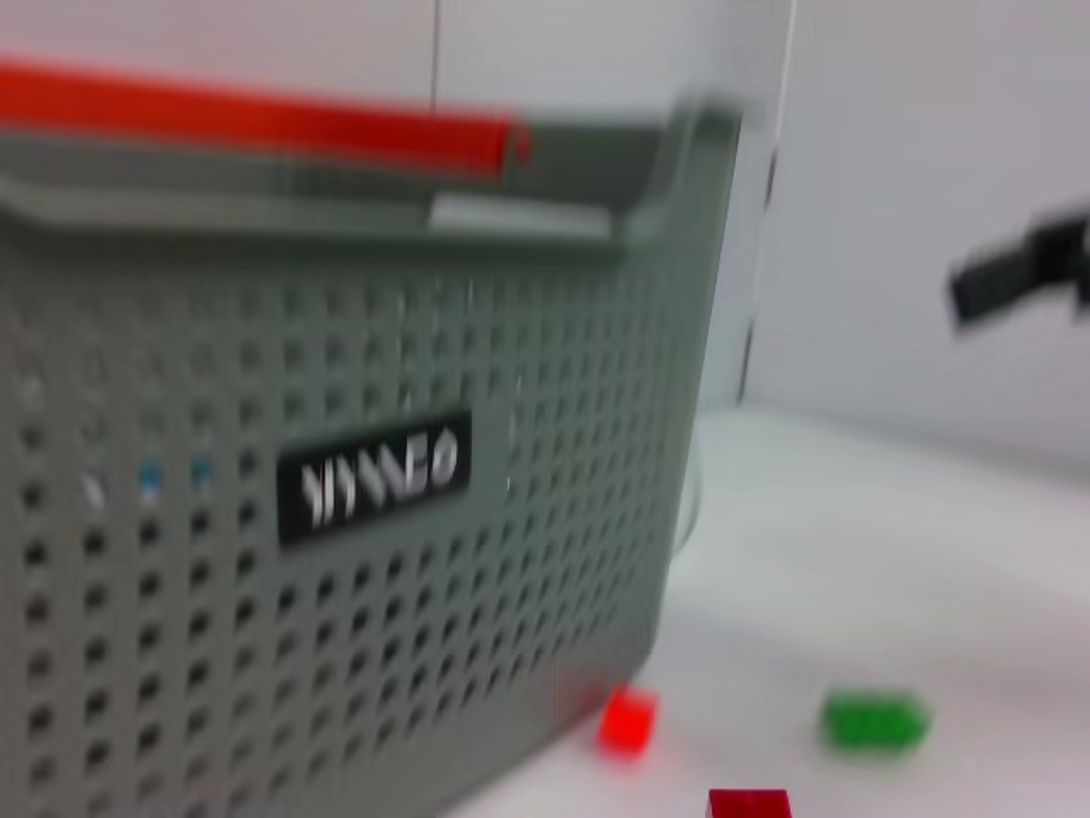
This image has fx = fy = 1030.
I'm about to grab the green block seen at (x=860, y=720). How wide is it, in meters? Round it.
0.02 m
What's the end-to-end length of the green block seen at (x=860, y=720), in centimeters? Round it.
4 cm
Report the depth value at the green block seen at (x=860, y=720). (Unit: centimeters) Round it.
35 cm
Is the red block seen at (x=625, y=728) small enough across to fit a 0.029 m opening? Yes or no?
yes
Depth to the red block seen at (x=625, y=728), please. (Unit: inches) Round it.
13 in
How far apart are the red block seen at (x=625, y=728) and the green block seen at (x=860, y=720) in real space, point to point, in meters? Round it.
0.08 m
